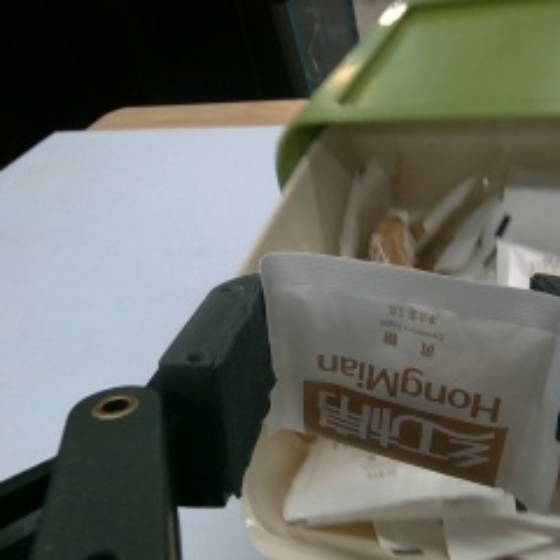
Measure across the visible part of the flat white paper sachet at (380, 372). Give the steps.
Physical span ≈ 5.1 cm
Edges: (272, 353), (559, 405)
Span in the image = √((559 - 272)² + (405 - 353)²) = 292 px
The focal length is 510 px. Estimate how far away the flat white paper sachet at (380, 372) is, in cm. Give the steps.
Distance = focal length × physical span / span in the image = 510 × 5.1 / 292 = 8.9 cm
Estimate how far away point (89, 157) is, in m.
0.503
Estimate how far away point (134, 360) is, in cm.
28.5
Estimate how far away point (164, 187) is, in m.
0.427
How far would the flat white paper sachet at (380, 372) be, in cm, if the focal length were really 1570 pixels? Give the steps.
Distance = focal length × physical span / span in the image = 1570 × 5.1 / 292 = 27.4 cm
